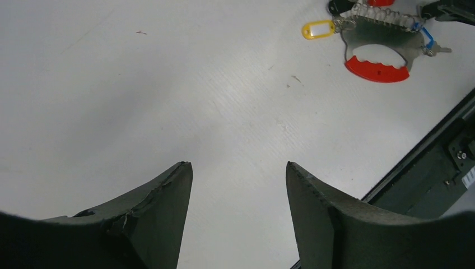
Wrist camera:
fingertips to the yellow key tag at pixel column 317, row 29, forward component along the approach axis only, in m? 0.259 m
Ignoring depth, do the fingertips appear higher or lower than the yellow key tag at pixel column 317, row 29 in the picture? lower
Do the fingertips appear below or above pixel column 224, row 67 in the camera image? below
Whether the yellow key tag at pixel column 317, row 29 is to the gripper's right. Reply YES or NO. YES
